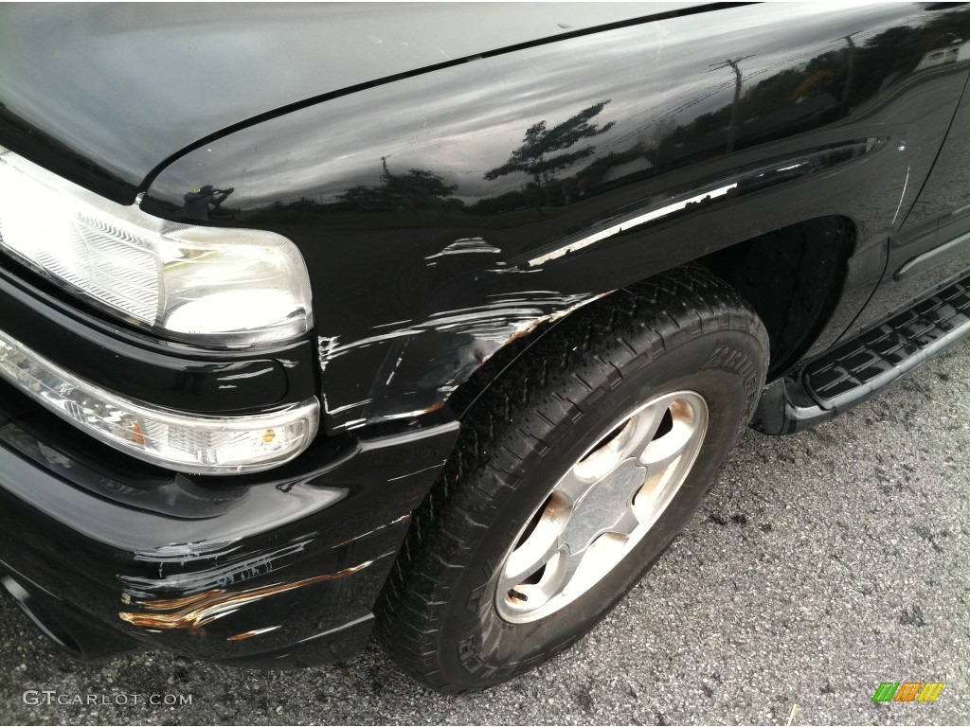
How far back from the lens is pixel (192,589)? 4.9 ft
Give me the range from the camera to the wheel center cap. 6.3 ft
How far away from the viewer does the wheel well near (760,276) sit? 7.0 ft
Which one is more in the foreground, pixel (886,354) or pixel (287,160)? pixel (287,160)
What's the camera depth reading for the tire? 5.5 ft
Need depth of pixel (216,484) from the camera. 4.9 ft
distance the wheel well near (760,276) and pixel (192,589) 3.8 ft
